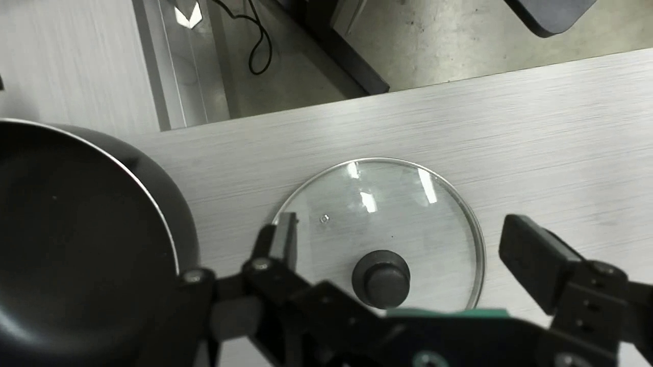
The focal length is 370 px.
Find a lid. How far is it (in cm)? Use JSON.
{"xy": [377, 208], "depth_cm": 40.1}
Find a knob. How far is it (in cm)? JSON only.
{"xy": [381, 273], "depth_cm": 34.9}
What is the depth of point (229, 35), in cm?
122.0
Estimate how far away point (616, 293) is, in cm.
10.5
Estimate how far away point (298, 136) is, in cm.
38.6
